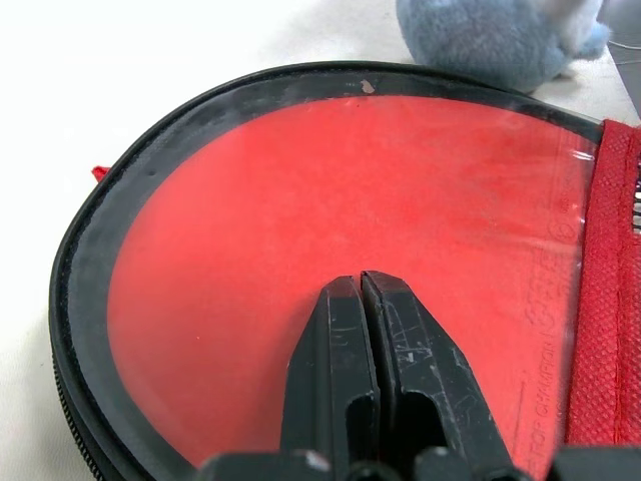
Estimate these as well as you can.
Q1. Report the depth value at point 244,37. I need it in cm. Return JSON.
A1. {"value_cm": 22.8}

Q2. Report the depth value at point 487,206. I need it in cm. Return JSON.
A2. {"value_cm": 12.2}

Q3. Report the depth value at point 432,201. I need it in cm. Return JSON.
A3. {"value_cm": 12.6}

